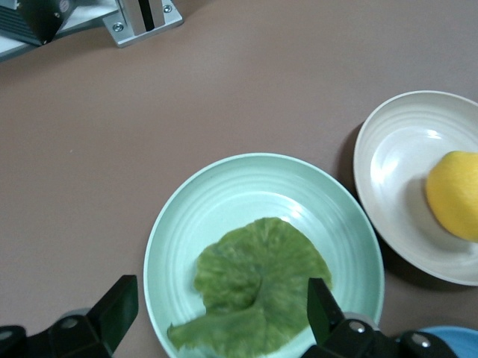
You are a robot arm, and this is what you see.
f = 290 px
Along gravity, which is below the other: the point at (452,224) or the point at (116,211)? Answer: Of the point at (452,224) and the point at (116,211), the point at (116,211) is lower.
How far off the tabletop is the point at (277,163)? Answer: The point at (277,163) is 2.3 cm above the tabletop.
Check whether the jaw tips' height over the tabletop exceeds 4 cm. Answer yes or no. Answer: yes
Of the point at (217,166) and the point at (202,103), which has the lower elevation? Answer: The one that's lower is the point at (202,103).
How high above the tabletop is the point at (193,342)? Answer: Measured up from the tabletop, the point at (193,342) is at 1.9 cm.
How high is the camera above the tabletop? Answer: The camera is 26.9 cm above the tabletop.
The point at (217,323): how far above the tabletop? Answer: Measured up from the tabletop, the point at (217,323) is at 2.2 cm.
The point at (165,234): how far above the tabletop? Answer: Measured up from the tabletop, the point at (165,234) is at 1.8 cm.
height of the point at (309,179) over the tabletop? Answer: Relative to the tabletop, the height of the point at (309,179) is 1.8 cm.
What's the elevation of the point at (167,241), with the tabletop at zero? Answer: Relative to the tabletop, the height of the point at (167,241) is 1.5 cm.
